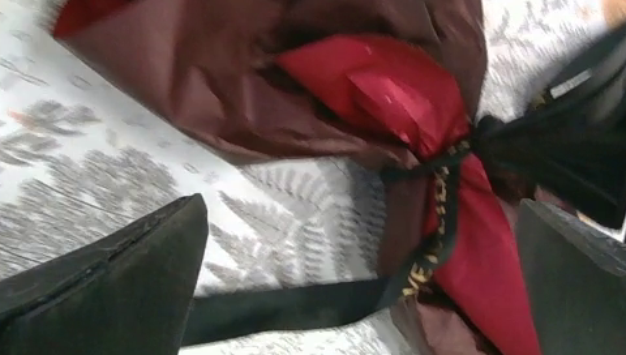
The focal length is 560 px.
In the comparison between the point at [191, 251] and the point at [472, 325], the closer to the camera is the point at [191, 251].
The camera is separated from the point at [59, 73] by 28.8 cm.
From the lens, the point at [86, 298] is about 9.2 cm away.
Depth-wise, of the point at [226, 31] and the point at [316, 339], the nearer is the point at [226, 31].
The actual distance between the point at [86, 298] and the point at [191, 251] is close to 5.0 cm.
